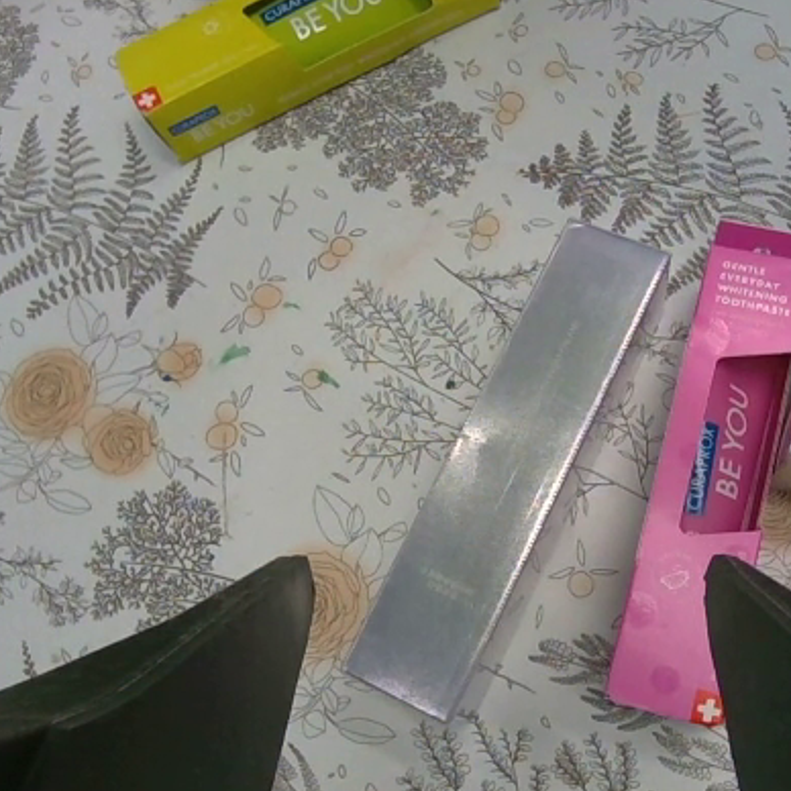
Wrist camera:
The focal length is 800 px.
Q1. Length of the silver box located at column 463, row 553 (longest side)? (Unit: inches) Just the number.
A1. 6.4

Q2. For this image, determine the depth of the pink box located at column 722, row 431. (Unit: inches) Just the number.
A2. 10.5

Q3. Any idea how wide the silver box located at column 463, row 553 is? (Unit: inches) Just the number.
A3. 1.4

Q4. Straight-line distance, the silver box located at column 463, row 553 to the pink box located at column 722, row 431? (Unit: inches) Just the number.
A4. 3.7

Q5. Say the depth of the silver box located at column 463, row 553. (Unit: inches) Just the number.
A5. 9.7

